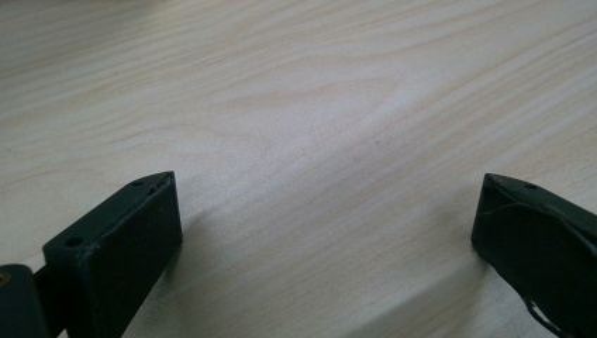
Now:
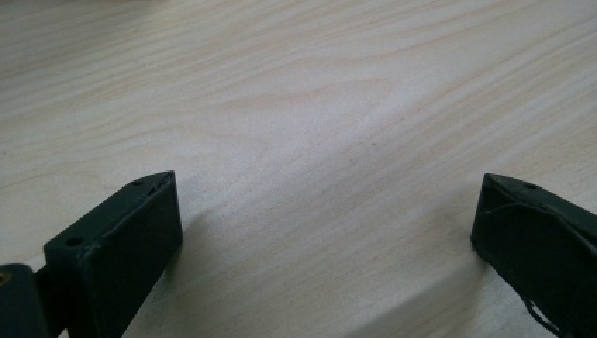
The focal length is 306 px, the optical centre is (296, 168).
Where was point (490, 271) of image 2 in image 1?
[492, 270]
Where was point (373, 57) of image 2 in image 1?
[376, 55]
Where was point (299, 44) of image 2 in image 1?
[302, 43]
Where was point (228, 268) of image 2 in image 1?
[232, 265]
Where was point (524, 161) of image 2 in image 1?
[527, 160]
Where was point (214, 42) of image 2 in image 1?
[218, 41]
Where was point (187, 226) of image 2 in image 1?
[190, 224]
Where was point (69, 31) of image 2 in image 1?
[73, 29]
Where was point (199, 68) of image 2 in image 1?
[202, 66]
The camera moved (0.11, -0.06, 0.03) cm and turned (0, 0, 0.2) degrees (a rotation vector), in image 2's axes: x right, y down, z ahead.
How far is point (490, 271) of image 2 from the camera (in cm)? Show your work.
Same point in image 1: (492, 270)
Lens distortion: small
Corrected for the turn = (492, 270) rotated by (0, 0, -0.2) degrees = (492, 269)
Shift in x = 492 - 490 = 2 px, too small to triangulate
Estimated depth ≈ 9.0 cm
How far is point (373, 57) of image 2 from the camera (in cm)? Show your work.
Same point in image 1: (376, 55)
Lens distortion: small
Corrected for the turn = (376, 55) rotated by (0, 0, -0.2) degrees = (376, 55)
Shift in x = 376 - 373 = 3 px, too small to triangulate
Estimated depth ≈ 12.9 cm
